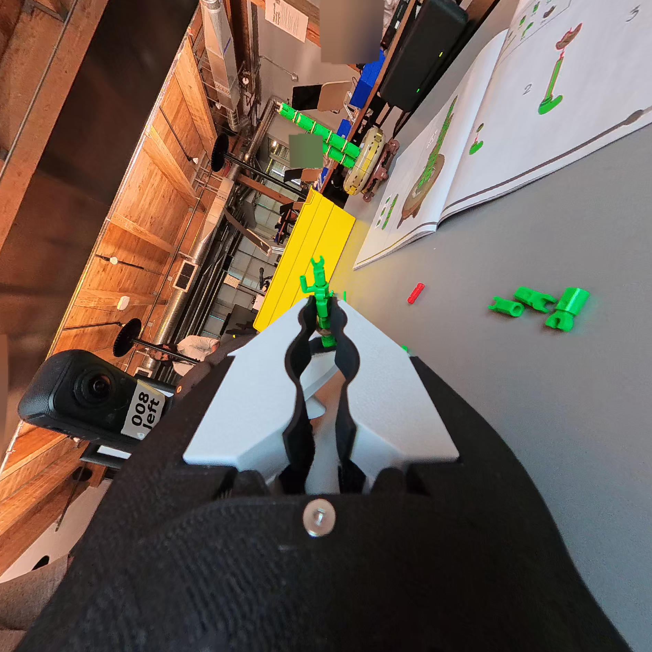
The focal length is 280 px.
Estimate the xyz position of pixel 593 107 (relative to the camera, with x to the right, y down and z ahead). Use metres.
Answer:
(0.112, -0.092, 0.117)

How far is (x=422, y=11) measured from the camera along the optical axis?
1.124ft

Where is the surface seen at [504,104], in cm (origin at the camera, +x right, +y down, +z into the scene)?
(10.9, -13.6, 17.0)

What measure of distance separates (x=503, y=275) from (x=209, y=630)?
14.8 cm

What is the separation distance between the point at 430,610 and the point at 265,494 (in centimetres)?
3.3

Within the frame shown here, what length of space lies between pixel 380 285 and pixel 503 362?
0.172 metres

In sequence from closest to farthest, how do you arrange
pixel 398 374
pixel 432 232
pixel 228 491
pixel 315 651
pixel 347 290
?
pixel 315 651, pixel 228 491, pixel 398 374, pixel 432 232, pixel 347 290

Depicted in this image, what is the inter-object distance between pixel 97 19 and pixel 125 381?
3831mm

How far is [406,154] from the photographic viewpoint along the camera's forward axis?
14.72 inches

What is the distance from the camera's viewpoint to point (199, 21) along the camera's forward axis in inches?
151.20

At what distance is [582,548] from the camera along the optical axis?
6.9 cm

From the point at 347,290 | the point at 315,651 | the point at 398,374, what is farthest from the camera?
the point at 347,290

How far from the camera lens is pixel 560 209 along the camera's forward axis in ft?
0.372

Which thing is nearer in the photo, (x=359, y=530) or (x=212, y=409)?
(x=359, y=530)

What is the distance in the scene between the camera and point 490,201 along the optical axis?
15.9cm

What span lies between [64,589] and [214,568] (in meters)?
0.025

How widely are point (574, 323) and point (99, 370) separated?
24.3 cm

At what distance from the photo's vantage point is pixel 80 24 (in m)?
2.292

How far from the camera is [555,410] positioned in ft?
0.284

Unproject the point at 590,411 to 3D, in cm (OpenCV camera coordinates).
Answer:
(7.4, 2.4, 7.8)

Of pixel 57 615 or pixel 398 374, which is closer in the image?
pixel 57 615

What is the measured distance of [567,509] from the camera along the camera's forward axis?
75 mm

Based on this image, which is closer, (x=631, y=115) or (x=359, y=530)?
(x=359, y=530)
